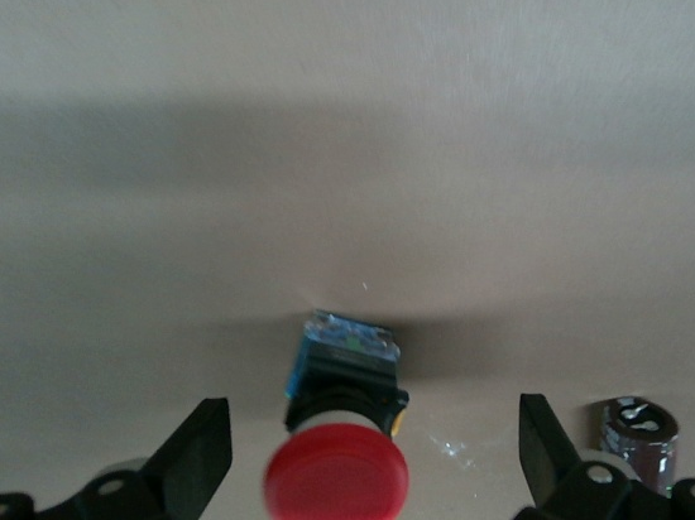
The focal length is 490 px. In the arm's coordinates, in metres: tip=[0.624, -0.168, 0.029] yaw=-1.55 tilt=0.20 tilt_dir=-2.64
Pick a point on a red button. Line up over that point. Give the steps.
Red button: pixel (338, 480)
Where the gripper would land: (377, 407)
Error right in the image ≈ -0.012 m
Error up in the image ≈ 0.007 m, after correcting for the viewing angle (in raw pixels, the point is below the landing spot)
Image right, in the arm's axes = (cos(yaw), sin(yaw)) = (cos(-1.55), sin(-1.55)) = (0.021, -1.000)
Image up, in the arm's axes = (-sin(yaw), cos(yaw)) = (1.000, 0.021)
Move = error right × image right + error up × image up = -0.012 × (0.021, -1.000) + 0.007 × (1.000, 0.021) = (0.007, 0.012) m
Target = tip + move = (0.624, -0.168) + (0.007, 0.012) = (0.631, -0.156) m
Length of the move = √(0.007² + 0.012²) = 0.014 m
Already lined up (within 0.02 m)? 0.014 < 0.02, so yes
